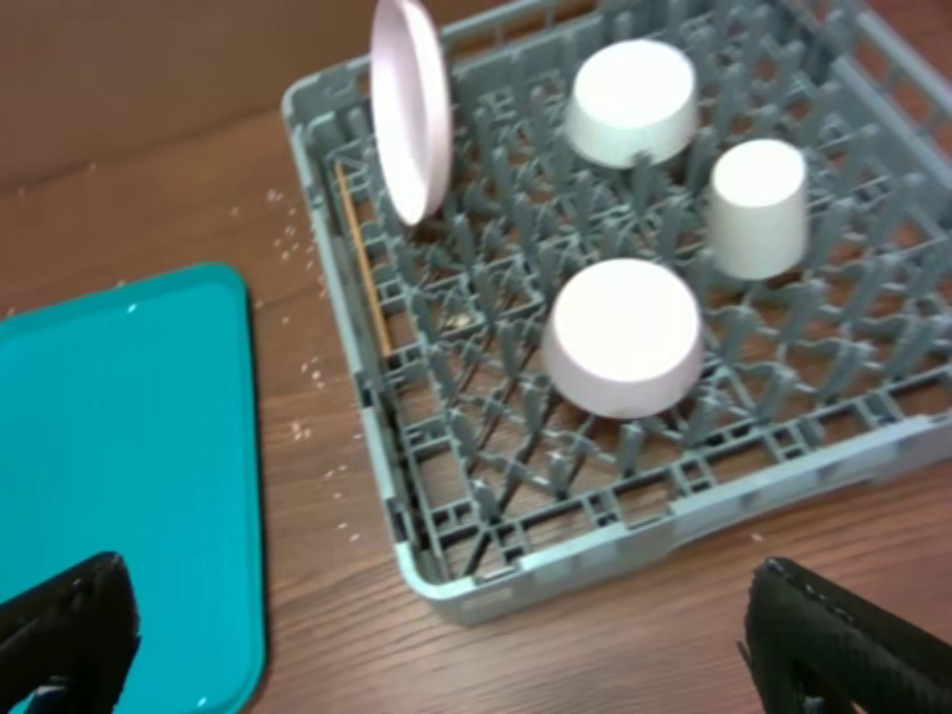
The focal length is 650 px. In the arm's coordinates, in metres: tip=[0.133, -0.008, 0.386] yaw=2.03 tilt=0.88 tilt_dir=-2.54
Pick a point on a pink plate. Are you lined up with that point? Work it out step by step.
Pink plate: at (425, 100)
Where the gripper would land if it went straight down: (535, 646)
Error right in the image ≈ -0.053 m
Error up in the image ≈ 0.353 m
Image right, in the arm's axes = (cos(yaw), sin(yaw)) = (cos(2.03), sin(2.03)) = (-0.443, 0.896)
Image up, in the arm's axes = (-sin(yaw), cos(yaw)) = (-0.896, -0.443)
Move = error right × image right + error up × image up = -0.053 × (-0.443, 0.896) + 0.353 × (-0.896, -0.443) = (-0.293, -0.204) m
New position = tip + move = (0.133, -0.008) + (-0.293, -0.204) = (-0.160, -0.212) m
Length of the move = √((-0.293)² + (-0.204)²) = 0.357 m
Lined up (within 0.02 m)? 0.357 ≥ 0.02, so no
